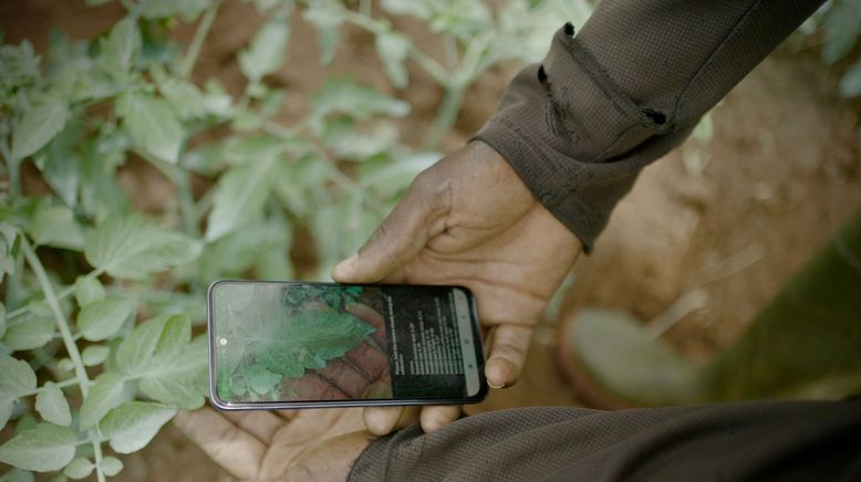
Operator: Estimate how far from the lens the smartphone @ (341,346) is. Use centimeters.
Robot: 57.1 centimeters.
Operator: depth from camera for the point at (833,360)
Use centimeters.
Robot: 70.4 centimeters.
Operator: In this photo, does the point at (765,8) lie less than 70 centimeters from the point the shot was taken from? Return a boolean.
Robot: True
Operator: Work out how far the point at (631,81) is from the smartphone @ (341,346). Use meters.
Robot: 0.232 meters.
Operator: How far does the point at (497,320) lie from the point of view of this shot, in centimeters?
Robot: 63.6 centimeters.
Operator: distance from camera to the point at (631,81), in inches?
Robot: 22.4 inches.
